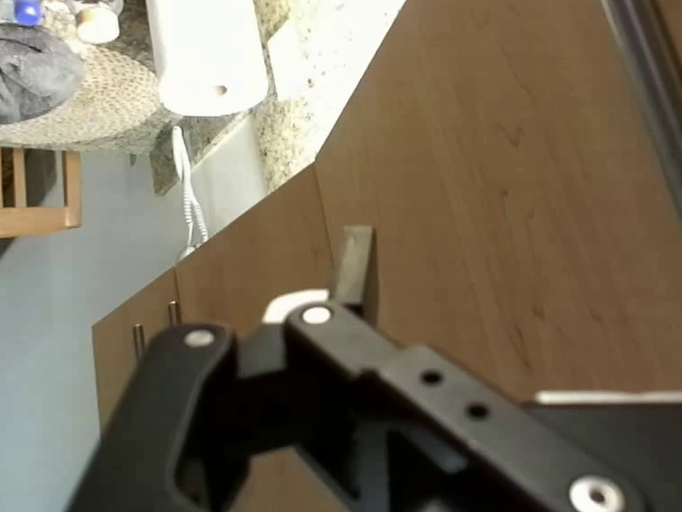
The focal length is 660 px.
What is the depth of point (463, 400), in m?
0.088
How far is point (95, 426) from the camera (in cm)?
182.3
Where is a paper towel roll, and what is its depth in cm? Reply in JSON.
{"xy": [202, 11], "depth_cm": 96.9}
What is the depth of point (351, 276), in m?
0.131
